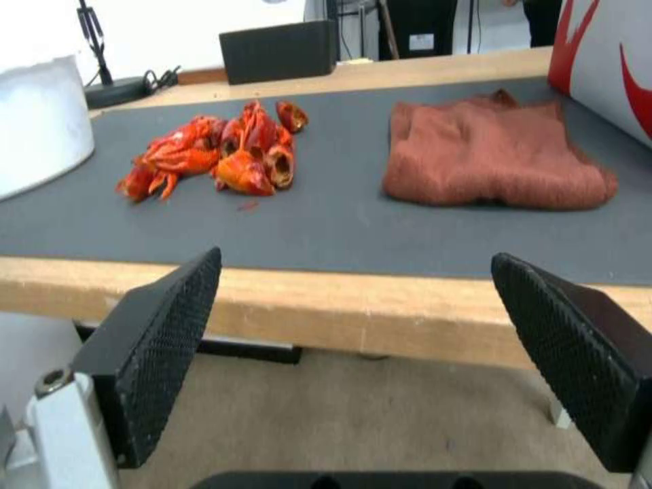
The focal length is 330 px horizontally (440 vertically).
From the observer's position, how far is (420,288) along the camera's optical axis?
0.180 meters

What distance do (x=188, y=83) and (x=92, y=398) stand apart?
86.3 cm

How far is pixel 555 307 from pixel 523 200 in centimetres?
15.0

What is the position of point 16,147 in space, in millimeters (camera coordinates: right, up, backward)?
(-323, 81, -344)

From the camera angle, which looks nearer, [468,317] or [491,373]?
[468,317]

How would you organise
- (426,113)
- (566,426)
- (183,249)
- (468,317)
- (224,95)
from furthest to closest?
(566,426), (224,95), (426,113), (183,249), (468,317)

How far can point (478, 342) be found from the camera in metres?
0.165

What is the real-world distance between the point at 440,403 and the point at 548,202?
0.934m

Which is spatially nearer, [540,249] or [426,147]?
[540,249]

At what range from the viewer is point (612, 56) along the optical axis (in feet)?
0.988

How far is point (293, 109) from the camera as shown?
1.319 ft

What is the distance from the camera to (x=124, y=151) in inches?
16.88

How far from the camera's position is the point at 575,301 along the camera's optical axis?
0.291ft

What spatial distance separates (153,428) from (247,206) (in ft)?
0.663

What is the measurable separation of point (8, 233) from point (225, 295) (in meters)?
0.239

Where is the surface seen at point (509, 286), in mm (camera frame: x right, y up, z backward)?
(63, -9, -114)

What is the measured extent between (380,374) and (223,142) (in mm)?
949

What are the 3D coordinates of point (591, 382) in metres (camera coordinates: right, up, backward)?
(0.064, -0.024, -0.080)

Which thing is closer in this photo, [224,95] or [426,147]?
[426,147]

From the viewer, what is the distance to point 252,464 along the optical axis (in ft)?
3.150

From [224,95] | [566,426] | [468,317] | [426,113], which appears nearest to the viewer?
[468,317]

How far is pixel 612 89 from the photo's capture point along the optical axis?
0.999 ft

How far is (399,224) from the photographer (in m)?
0.228
